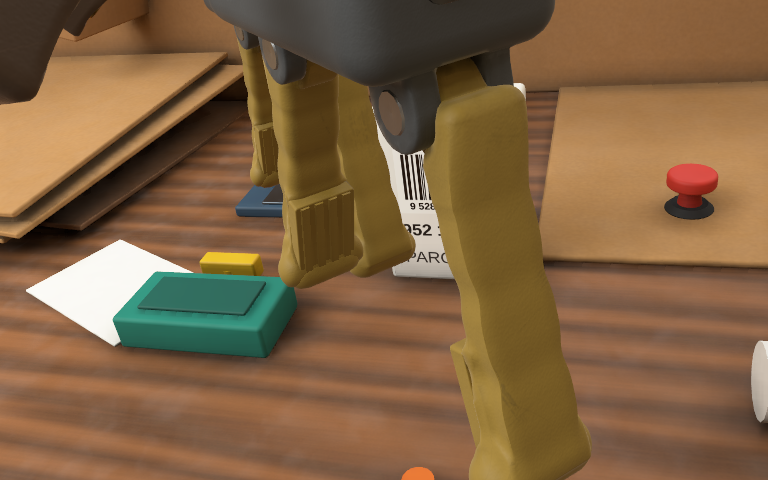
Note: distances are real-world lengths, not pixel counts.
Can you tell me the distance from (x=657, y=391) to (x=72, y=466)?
1.472 feet

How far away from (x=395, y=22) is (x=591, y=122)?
2.918ft

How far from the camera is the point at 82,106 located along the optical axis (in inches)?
41.24

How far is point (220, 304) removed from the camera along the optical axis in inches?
25.33

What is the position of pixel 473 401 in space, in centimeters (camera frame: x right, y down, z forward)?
(2.0, 3.6, 16.1)

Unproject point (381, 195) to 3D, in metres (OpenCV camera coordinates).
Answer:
(-0.001, -0.018, 0.295)

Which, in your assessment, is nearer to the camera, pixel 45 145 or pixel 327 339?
pixel 327 339

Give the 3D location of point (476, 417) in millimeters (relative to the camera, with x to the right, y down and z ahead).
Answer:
(21, 40, 162)

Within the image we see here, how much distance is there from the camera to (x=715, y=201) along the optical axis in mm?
747

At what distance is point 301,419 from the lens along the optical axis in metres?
0.562

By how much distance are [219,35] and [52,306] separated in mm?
603

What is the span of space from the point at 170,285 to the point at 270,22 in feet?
1.863

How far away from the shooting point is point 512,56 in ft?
3.538

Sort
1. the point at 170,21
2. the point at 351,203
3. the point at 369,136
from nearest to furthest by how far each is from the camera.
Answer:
the point at 351,203, the point at 369,136, the point at 170,21

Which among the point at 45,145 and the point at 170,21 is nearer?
the point at 45,145

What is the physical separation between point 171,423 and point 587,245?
0.418 meters

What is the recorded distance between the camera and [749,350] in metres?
0.566

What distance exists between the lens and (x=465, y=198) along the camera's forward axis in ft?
0.461

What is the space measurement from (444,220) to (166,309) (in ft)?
1.806

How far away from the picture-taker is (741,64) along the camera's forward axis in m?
1.003

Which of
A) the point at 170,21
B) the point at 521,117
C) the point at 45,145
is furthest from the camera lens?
the point at 170,21

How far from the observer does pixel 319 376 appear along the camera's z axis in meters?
0.603
